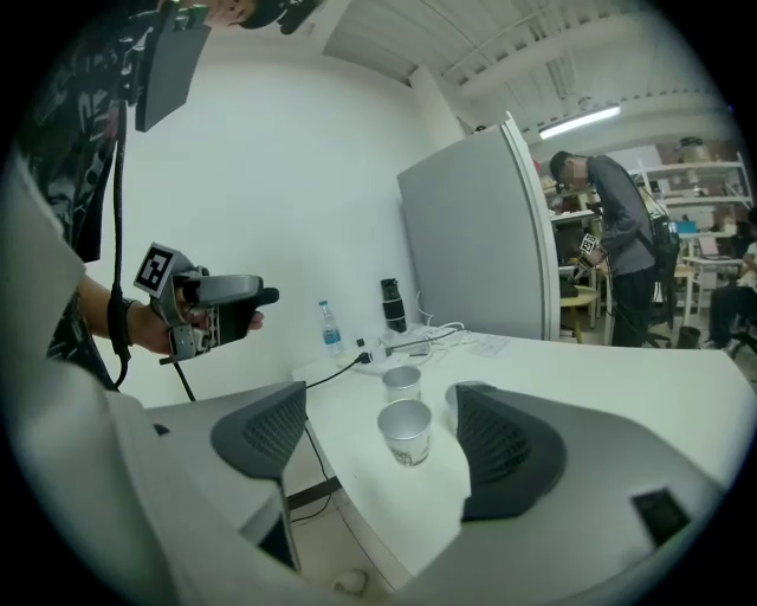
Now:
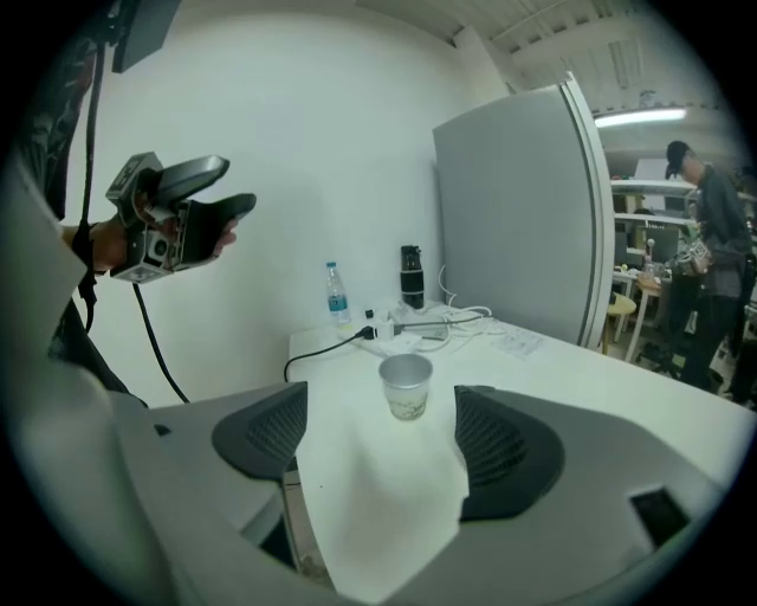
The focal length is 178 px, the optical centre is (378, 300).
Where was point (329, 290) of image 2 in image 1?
[323, 326]
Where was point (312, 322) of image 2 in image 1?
[311, 356]
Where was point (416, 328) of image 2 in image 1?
[403, 348]
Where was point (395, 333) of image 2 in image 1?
[387, 354]
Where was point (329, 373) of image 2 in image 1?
[333, 397]
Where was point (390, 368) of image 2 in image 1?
[389, 381]
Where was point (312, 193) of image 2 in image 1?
[301, 242]
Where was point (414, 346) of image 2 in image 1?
[404, 362]
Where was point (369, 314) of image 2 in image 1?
[360, 342]
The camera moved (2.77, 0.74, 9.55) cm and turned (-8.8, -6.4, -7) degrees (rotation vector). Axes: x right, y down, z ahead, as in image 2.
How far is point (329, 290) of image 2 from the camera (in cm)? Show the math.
Match in image 1: (323, 326)
Lens distortion: small
With the camera's turn undone = (323, 326) rotated by (8.8, 6.4, 7) degrees = (343, 293)
Disparity in x = 343 - 329 = 14 px
Pixels from centre = 343 - 378 = -35 px
Depth = (focal length · move right - pixels from centre · move ahead) / disparity = (178 · 2.77 - (-35) · 9.55) / 14 = (493.06 - (-334.25)) / 14 = 827.31 / 14 = 59.1 cm
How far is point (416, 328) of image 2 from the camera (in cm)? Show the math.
Match in image 1: (403, 348)
Lens distortion: small
With the camera's turn undone = (403, 348) rotated by (8.8, 6.4, 7) degrees = (418, 324)
Disparity in y = 324 - 328 = -4 px, too small to triangulate
Depth by eye ≈ 49.8 cm
